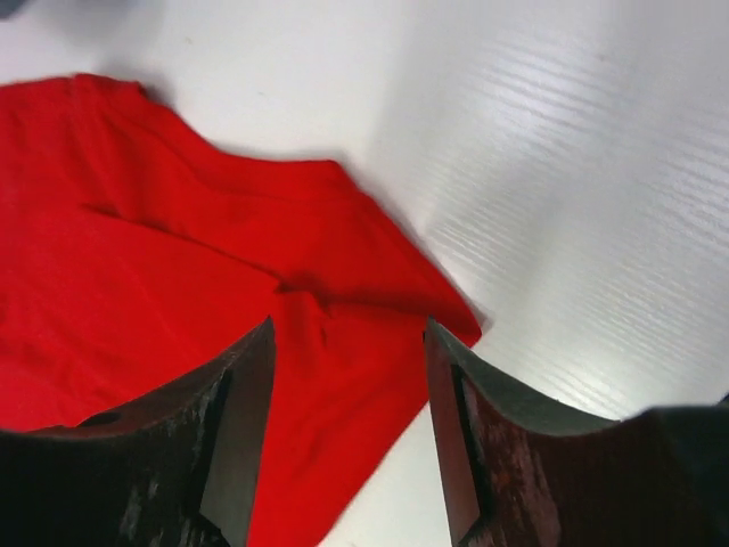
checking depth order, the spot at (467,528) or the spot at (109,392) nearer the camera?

spot at (467,528)

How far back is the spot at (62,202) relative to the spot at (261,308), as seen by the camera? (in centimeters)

6.3

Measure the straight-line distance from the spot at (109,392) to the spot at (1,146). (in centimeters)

20.4

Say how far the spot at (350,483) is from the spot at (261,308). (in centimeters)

11.4

